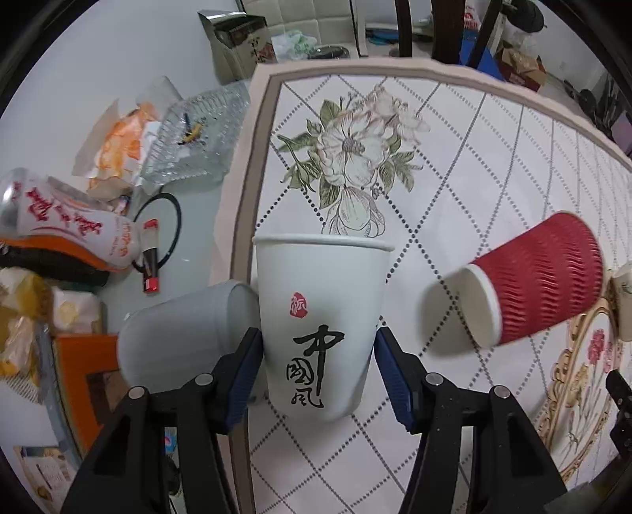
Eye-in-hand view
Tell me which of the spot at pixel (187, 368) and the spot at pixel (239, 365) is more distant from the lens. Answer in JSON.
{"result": "spot at pixel (187, 368)"}
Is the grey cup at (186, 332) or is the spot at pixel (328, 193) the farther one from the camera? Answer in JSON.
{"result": "spot at pixel (328, 193)"}
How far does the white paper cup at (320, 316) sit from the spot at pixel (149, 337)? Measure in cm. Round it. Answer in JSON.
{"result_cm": 12}
